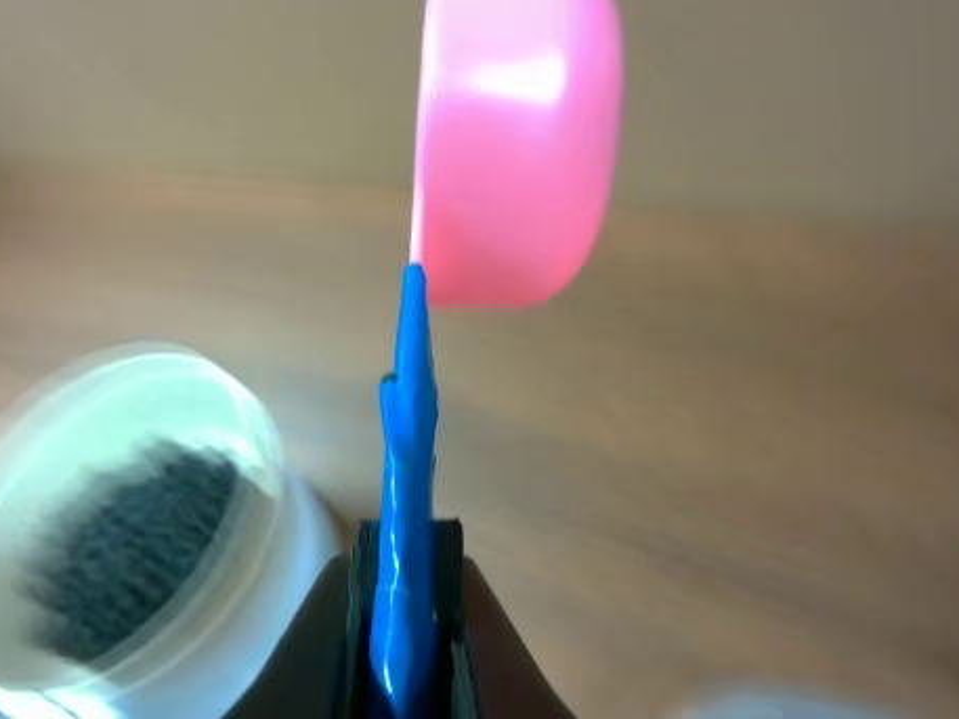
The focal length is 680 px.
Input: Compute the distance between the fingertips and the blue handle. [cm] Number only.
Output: 2.5
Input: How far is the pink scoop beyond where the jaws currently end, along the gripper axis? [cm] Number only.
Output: 5.9
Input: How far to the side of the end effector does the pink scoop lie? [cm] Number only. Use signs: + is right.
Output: 2.0
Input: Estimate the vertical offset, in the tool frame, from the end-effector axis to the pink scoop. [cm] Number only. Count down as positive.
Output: -7.0
